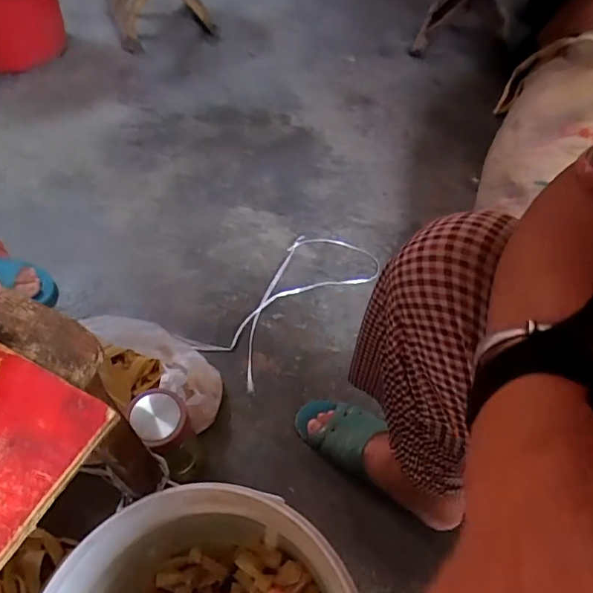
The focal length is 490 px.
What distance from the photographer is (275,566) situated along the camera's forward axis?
492 mm

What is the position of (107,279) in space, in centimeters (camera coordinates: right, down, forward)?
(-33.1, -2.9, 84.4)

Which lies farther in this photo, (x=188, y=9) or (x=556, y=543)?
(x=188, y=9)

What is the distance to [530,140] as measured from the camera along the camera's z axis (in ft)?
2.870

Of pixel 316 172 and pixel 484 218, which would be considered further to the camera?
pixel 316 172

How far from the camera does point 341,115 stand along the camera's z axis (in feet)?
3.830

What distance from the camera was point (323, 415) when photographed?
70.9 cm

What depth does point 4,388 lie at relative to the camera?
261mm

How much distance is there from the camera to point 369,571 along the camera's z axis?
2.021 ft

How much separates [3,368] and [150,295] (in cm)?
55.7

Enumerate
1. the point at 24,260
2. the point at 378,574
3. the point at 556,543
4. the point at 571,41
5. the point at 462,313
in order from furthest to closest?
the point at 571,41 → the point at 24,260 → the point at 378,574 → the point at 462,313 → the point at 556,543

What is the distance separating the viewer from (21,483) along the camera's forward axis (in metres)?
0.232

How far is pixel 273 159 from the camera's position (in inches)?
40.86

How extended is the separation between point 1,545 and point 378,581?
51.9cm

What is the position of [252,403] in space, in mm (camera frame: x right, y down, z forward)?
(-67, 162, 729)

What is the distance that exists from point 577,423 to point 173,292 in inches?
28.18

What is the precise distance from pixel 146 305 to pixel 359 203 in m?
0.467

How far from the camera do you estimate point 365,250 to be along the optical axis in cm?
91.9

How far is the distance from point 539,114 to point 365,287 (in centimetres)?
43.0

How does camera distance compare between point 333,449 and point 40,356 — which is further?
point 333,449

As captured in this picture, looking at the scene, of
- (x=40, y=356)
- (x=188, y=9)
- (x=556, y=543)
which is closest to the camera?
(x=556, y=543)

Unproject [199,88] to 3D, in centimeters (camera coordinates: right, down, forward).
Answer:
(-23.2, -49.7, 117.1)

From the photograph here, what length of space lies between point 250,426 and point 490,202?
0.555m
